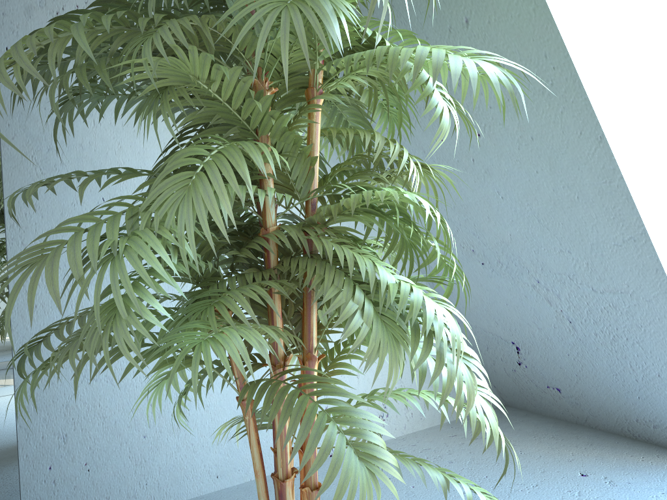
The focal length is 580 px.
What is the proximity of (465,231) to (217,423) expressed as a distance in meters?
1.20

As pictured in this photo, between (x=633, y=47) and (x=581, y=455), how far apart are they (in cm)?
155

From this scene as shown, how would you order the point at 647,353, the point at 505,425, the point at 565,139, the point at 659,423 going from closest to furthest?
the point at 565,139
the point at 647,353
the point at 659,423
the point at 505,425

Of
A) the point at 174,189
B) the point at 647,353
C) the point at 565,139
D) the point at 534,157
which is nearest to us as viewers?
the point at 174,189

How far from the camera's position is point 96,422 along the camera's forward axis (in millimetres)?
1905

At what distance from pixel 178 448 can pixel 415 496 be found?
853 millimetres

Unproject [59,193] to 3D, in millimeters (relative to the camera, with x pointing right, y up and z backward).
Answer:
(-878, 183, -1851)

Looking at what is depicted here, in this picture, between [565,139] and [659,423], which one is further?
[659,423]

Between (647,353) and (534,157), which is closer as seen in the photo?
(534,157)

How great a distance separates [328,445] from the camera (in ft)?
2.79

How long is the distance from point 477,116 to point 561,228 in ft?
1.55

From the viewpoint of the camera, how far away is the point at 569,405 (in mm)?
2621

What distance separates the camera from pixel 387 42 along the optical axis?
3.53 ft

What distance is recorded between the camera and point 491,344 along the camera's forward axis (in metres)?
2.72

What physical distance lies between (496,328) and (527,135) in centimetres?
110

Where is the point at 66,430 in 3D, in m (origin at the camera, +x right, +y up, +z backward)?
(-0.86, -0.58, -1.86)

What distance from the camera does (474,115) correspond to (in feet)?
6.11

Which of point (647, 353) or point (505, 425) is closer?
point (647, 353)

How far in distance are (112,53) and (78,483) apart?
1.52m

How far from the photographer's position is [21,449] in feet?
5.85

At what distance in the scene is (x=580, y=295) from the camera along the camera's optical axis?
2092 mm

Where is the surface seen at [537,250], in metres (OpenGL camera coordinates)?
(0.74, 0.00, -2.09)

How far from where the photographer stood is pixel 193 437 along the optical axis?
6.85 feet
